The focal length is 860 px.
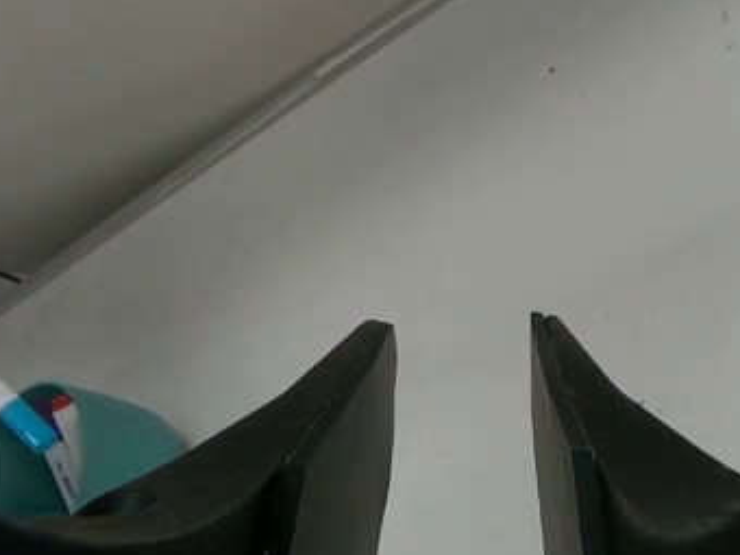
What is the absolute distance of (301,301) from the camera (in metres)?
0.612

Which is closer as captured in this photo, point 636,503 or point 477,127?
point 636,503

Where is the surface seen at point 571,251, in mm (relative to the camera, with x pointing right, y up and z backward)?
(112, 14, -472)

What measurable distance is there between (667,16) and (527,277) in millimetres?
175

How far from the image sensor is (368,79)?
650 mm

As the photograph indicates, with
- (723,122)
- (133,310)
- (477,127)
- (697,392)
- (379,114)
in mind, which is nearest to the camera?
(697,392)

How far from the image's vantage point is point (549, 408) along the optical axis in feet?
0.348

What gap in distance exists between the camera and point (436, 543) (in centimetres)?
46.8

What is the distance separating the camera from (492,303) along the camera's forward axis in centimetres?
49.7

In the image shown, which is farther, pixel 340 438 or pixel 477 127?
pixel 477 127

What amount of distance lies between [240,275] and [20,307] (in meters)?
0.325

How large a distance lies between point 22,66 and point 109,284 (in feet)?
0.645

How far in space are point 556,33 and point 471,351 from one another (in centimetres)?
21.2

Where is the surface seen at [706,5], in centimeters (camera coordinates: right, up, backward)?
(19.1, 15.6, -46.3)

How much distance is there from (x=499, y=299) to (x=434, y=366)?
0.056m

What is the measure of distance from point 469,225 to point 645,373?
0.516ft

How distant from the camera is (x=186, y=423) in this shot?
650mm

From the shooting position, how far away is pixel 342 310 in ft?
1.901

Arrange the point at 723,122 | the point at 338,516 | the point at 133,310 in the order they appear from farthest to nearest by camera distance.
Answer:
1. the point at 133,310
2. the point at 723,122
3. the point at 338,516

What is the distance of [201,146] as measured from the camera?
827mm

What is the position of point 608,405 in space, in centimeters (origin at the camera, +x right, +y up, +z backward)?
(2.8, -1.5, -10.0)

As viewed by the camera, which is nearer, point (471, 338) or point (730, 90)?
point (730, 90)

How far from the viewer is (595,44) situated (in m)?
0.510
